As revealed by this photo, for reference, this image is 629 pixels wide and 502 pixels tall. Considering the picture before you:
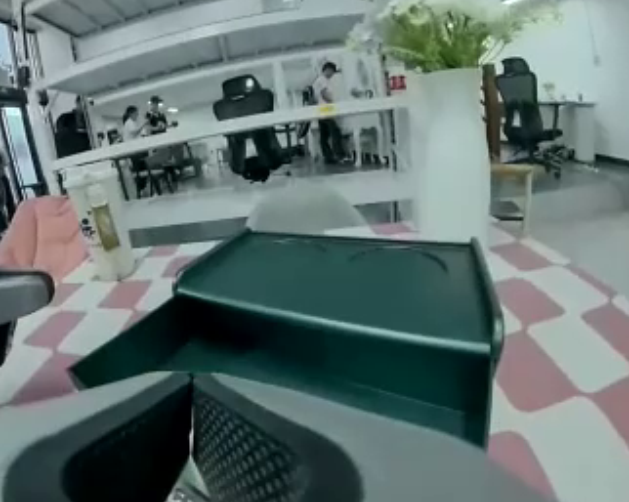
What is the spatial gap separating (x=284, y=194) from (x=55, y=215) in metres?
1.123

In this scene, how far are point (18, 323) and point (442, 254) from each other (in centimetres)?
51.9

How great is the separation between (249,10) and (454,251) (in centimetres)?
659.4

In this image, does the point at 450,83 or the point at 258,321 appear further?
the point at 450,83

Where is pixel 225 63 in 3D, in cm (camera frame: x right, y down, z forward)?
(-46.6, -115.3, 155.9)

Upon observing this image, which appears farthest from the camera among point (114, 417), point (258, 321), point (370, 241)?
point (370, 241)

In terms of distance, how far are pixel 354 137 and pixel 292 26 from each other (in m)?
2.896

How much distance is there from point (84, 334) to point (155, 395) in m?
0.285

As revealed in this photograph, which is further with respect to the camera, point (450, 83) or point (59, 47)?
point (59, 47)

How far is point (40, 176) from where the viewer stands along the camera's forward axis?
162.10 inches

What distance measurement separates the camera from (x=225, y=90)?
210.5cm

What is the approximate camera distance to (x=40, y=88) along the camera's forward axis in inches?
33.49

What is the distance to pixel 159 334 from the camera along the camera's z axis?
23.0cm

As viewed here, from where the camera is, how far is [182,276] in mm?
245

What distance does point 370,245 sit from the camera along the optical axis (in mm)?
306

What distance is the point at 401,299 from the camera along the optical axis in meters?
0.220

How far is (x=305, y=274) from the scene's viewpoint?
0.260m

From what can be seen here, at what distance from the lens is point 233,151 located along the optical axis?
2.313 metres

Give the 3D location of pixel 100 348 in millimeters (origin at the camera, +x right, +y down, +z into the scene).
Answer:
(-153, 79, 177)

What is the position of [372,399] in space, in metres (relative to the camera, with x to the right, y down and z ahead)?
(0.047, 0.107, 0.218)

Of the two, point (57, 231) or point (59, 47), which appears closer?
point (57, 231)

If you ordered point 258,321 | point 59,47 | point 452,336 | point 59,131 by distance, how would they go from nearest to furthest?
point 452,336 → point 258,321 → point 59,131 → point 59,47

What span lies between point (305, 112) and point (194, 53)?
2.213ft
